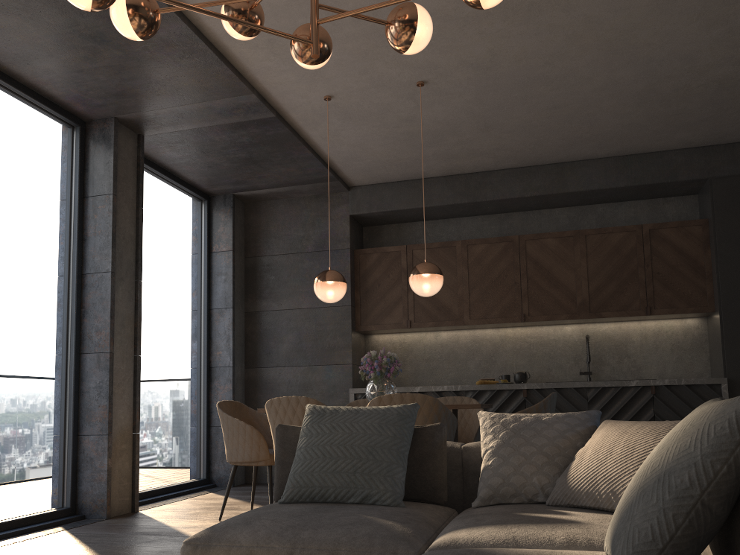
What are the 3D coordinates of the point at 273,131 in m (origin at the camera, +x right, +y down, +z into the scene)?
(-0.78, -1.18, 5.48)

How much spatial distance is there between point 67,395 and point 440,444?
3.23 m

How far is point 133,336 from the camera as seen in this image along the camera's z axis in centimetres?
514

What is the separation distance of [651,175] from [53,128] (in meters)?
5.06

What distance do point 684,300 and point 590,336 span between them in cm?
92

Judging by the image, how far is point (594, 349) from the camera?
21.2ft

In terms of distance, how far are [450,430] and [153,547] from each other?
1811 millimetres

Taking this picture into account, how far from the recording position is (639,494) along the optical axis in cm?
135

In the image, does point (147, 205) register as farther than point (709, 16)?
Yes

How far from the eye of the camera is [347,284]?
678 centimetres

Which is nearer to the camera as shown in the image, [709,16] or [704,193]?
[709,16]

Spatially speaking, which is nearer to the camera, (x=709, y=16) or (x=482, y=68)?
(x=709, y=16)

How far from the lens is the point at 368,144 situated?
5.92 meters

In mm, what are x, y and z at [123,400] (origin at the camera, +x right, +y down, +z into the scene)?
(-1874, 933, 4937)

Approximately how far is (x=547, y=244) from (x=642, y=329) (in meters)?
1.24

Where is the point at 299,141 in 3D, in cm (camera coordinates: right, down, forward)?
(-60, -114, 570)

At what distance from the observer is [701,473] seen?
123cm

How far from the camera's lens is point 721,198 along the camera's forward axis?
5.95m

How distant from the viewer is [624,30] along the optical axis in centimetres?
424

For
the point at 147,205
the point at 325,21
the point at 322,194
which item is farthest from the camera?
the point at 322,194

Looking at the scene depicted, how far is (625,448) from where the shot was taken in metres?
2.26

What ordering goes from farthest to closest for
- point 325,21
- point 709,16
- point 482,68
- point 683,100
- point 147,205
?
point 147,205 > point 683,100 > point 482,68 > point 709,16 > point 325,21

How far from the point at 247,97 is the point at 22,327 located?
7.33 ft
